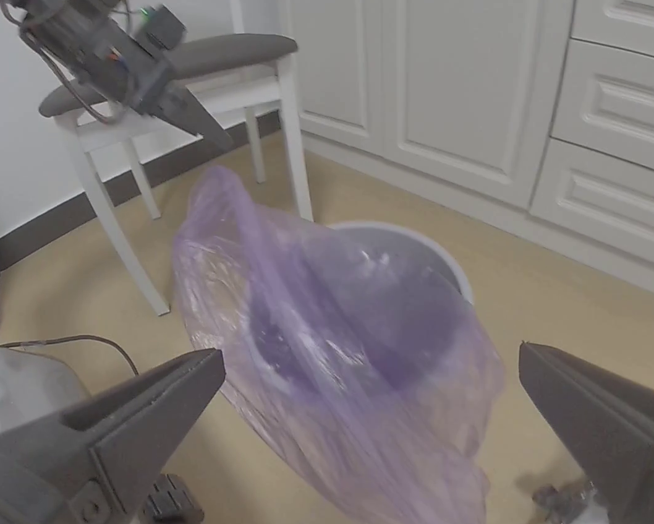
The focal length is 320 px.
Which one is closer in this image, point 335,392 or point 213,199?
point 335,392

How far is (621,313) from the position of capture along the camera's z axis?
47.6 centimetres

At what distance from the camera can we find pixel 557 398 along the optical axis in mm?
71

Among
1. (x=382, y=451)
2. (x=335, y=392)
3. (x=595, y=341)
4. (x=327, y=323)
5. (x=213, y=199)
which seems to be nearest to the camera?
(x=382, y=451)

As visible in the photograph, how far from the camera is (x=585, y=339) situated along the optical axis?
46.4 centimetres

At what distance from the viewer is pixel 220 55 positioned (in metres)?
0.38

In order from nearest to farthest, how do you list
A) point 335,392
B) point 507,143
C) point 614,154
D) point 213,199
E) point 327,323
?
point 335,392 → point 327,323 → point 213,199 → point 614,154 → point 507,143

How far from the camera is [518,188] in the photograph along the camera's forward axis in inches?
23.01

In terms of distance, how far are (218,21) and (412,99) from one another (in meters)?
0.73

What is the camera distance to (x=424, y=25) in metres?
0.51

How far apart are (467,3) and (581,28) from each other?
0.21m

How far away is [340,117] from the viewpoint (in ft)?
2.78

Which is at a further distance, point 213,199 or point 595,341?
point 595,341

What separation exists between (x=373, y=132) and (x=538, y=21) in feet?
1.61

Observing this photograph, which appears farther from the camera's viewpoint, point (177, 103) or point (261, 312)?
point (261, 312)

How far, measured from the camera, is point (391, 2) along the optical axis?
1.716 feet

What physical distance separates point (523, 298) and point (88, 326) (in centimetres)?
89.2

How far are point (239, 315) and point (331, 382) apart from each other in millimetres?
112

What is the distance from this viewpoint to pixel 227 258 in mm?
313

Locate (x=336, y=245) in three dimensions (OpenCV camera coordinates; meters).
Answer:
(0.010, -0.016, 0.333)

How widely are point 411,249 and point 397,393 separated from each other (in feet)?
0.62

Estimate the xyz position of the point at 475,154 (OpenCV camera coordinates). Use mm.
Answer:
(321, -224, 614)

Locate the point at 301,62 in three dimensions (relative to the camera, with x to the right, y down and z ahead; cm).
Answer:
(-8.8, -57.7, 82.5)
